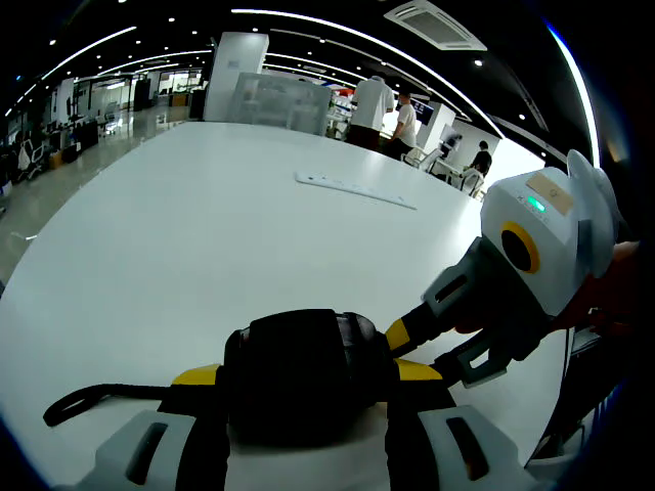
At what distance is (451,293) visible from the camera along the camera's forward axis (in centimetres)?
13.5

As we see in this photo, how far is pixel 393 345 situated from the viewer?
0.143 m

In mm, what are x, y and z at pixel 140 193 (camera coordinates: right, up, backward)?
(-263, 97, -238)

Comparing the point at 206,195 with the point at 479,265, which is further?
the point at 206,195

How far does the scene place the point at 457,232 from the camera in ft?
1.540

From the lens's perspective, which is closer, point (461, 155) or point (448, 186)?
point (448, 186)

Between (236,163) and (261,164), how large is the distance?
5.2 centimetres

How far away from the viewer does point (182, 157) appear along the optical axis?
14.27 inches

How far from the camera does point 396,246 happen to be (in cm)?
31.2

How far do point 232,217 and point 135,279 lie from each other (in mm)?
141

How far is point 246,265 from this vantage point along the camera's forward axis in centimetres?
20.3

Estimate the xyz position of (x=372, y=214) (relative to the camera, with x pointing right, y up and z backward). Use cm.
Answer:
(9.8, 7.8, -36.9)

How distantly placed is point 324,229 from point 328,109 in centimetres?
92.7

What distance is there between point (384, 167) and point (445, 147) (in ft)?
15.731

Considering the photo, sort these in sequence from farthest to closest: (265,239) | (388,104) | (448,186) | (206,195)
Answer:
(388,104), (448,186), (206,195), (265,239)

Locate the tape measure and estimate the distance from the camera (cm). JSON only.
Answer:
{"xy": [308, 373], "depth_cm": 6.6}

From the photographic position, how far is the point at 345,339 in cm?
7.9

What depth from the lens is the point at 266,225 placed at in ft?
0.850
